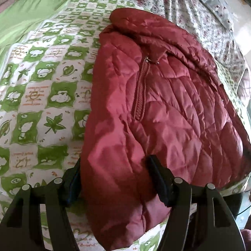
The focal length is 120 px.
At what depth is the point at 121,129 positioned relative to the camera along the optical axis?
4.13 inches

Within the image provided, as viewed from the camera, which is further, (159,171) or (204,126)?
(204,126)

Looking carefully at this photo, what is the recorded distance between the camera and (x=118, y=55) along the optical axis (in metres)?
0.17

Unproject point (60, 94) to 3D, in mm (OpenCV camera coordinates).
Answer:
(-88, -43, 142)

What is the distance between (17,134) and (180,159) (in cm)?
20.8

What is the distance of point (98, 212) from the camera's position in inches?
2.78

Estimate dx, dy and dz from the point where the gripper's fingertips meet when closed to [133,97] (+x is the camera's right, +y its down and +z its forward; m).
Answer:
(0.018, -0.071, 0.015)

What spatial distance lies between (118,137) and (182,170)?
104 millimetres

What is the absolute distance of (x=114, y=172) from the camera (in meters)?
0.08

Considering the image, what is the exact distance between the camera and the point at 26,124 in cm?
10.9

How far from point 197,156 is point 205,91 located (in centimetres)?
19.7

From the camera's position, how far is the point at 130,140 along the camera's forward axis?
0.11 metres

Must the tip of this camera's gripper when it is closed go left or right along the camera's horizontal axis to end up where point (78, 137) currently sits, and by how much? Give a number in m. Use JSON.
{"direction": "left", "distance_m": 0.045}

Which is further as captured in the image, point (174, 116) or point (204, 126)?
point (204, 126)

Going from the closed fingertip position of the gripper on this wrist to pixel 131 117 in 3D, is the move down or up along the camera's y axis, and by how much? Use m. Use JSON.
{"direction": "up", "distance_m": 0.045}

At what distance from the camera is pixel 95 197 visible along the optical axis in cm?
7.3

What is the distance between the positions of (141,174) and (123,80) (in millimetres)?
110

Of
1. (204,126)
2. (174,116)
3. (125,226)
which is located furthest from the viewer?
(204,126)

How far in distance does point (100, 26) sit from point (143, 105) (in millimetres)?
292

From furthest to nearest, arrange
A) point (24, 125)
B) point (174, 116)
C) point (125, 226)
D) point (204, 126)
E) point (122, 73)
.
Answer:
point (204, 126) > point (174, 116) > point (122, 73) > point (24, 125) > point (125, 226)

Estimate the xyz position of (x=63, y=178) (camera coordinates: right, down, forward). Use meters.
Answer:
(-0.045, 0.039, 0.073)

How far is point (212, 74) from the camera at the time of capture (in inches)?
11.11

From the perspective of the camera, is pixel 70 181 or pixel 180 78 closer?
pixel 70 181

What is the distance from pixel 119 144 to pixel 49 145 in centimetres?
8.2

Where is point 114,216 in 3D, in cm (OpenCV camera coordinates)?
(-0.7, 6.7, 6.8)

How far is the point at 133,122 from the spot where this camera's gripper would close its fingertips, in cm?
4.3

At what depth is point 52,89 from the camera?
0.14 metres
